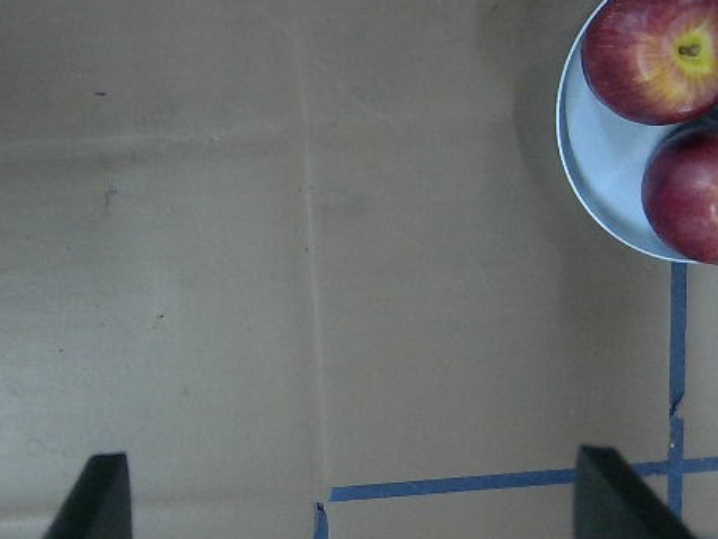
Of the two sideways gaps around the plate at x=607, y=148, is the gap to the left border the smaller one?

No

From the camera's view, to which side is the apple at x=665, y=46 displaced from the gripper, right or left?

Right

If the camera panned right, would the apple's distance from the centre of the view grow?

No

